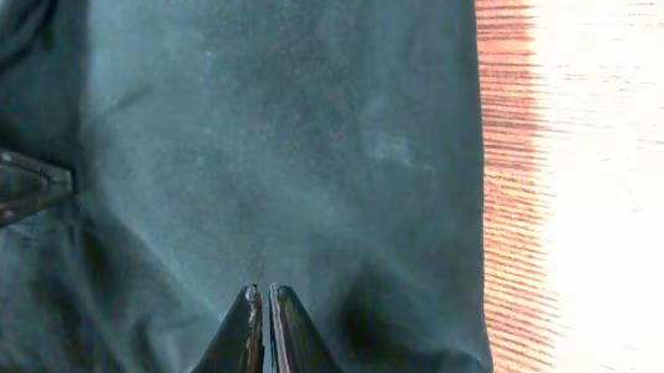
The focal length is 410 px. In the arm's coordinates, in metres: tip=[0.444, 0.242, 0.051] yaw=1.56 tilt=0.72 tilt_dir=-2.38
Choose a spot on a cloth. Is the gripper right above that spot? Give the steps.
Cloth: at (278, 120)
Spot straight below the gripper: (358, 262)
Offset right in the picture: about -0.032 m
Offset up in the picture: about 0.053 m
Picture right, in the arm's axes = (cos(yaw), sin(yaw)) = (cos(1.56), sin(1.56)) = (0.011, 1.000)
Picture up, in the arm's axes = (-sin(yaw), cos(yaw)) = (-1.000, 0.011)
Move = offset right * picture right + offset up * picture up = -0.032 * (0.011, 1.000) + 0.053 * (-1.000, 0.011) = (-0.053, -0.031) m
Target = tip + move = (0.444, 0.242) + (-0.053, -0.031) = (0.391, 0.211) m
Length of the move = sqrt((-0.053)^2 + (-0.031)^2) = 0.061 m
Lined up (within 0.02 m)? 0.061 >= 0.02, so no
